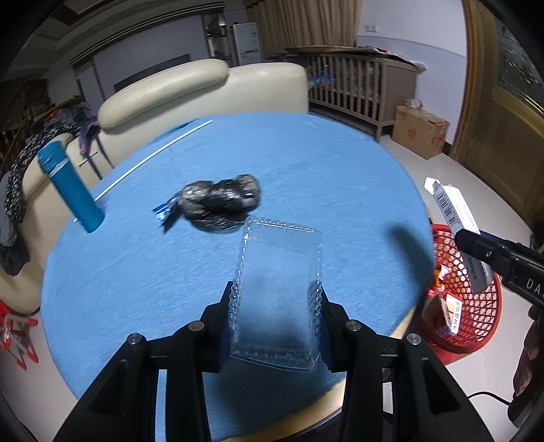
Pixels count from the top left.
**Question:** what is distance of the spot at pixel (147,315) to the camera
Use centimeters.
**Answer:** 21 centimeters

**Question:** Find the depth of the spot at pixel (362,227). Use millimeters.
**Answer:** 260 millimeters

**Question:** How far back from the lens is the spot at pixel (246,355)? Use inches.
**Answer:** 3 inches

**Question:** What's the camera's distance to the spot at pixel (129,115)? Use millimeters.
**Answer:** 515 millimeters

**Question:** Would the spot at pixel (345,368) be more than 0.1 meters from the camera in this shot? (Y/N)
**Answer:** N

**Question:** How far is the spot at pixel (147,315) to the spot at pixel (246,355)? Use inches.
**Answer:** 8 inches

